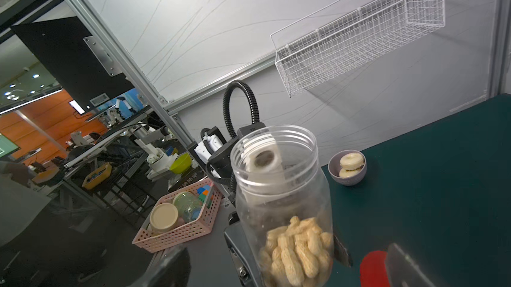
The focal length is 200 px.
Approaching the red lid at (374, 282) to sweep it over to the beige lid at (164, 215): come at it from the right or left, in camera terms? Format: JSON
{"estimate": "right"}

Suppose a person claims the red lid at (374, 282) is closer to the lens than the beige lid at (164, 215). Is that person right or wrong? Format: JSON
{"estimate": "right"}

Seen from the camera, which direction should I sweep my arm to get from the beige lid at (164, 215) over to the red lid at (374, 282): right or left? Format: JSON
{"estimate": "right"}

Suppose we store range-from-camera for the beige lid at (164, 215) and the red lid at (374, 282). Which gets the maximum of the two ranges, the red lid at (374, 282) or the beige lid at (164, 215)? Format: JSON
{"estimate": "the beige lid"}

